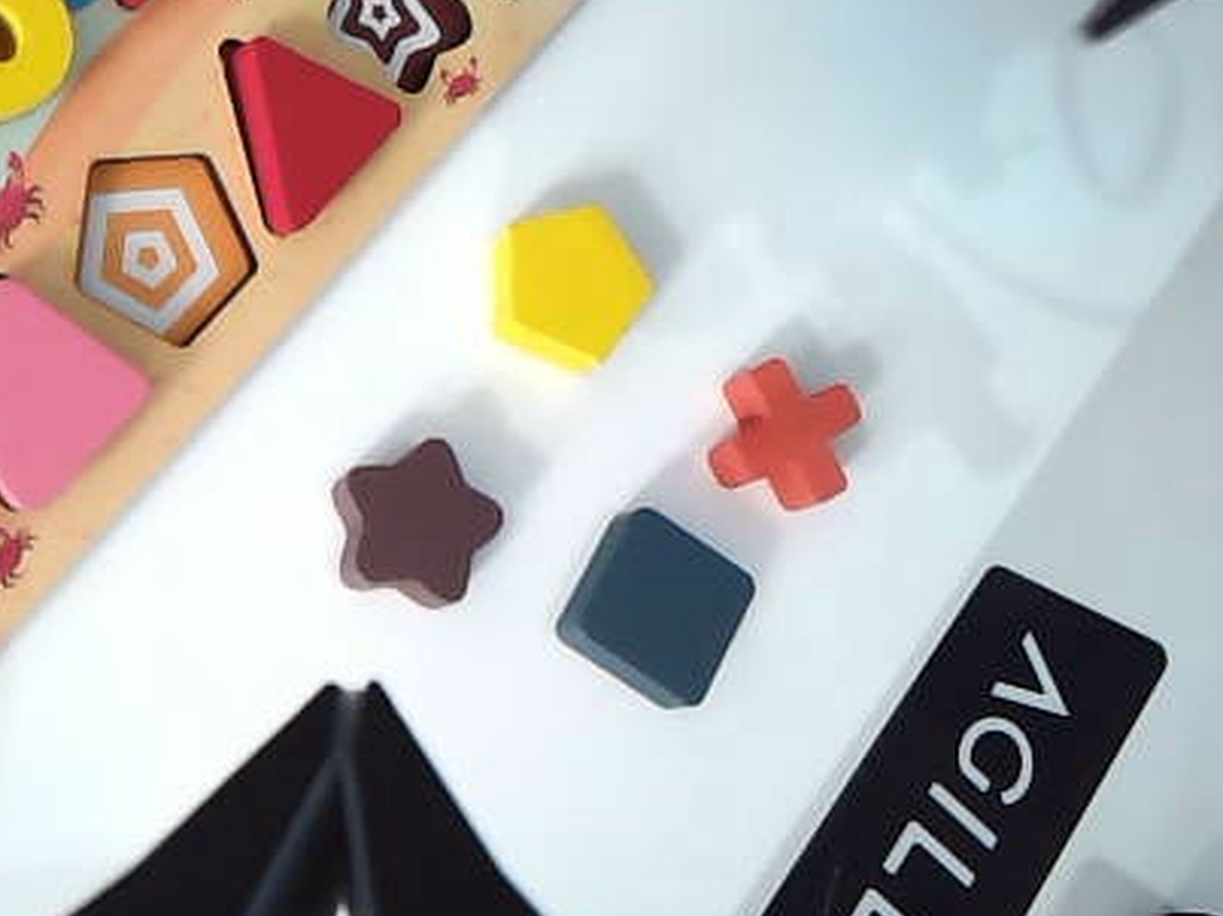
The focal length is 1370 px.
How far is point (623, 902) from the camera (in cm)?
28.2
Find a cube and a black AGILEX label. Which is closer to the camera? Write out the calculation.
Cube: at (657, 602), depth: about 28.2 cm
Black AGILEX label: at (930, 823), depth: about 35.1 cm
Compare the depths: 28.2 < 35.1
Closer: cube
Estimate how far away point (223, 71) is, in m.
0.261
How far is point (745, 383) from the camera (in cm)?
30.2
